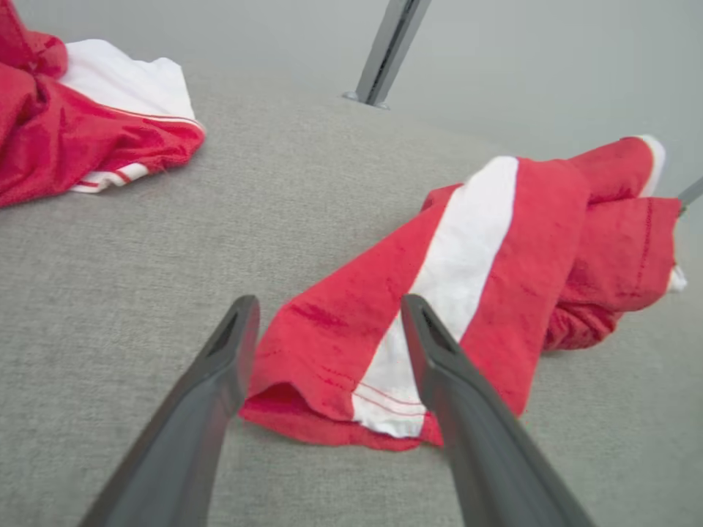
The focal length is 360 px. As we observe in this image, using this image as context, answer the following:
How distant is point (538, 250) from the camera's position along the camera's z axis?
183 mm

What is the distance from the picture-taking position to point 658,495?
0.223 meters

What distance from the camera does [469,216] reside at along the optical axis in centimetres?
17.7

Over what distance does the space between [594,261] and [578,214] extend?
0.101 feet

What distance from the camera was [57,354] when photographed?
14.4 cm

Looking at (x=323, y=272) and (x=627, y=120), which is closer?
(x=323, y=272)

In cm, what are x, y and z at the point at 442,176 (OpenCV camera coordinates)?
(8.5, -8.2, 34.2)

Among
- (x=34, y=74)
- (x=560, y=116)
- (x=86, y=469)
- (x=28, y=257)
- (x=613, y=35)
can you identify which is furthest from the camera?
(x=560, y=116)

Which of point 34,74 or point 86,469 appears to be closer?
point 86,469

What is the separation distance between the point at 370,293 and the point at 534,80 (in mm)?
801

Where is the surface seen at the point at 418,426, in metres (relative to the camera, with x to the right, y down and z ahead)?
(0.031, 0.076, 0.172)

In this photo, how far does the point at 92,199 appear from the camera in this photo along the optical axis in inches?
7.54

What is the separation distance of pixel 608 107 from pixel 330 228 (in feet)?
2.921

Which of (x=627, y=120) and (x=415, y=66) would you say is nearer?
(x=415, y=66)

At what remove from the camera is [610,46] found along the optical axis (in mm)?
702

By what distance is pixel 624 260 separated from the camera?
0.667 ft

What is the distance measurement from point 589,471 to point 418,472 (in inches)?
4.47

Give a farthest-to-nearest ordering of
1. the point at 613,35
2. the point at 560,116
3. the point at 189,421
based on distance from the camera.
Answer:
1. the point at 560,116
2. the point at 613,35
3. the point at 189,421

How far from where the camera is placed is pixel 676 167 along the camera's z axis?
990 mm

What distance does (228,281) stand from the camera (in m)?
0.192

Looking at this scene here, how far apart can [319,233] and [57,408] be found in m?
0.157

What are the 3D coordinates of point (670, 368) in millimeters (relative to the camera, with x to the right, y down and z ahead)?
(255, 84, 292)

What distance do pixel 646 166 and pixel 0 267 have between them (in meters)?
0.347
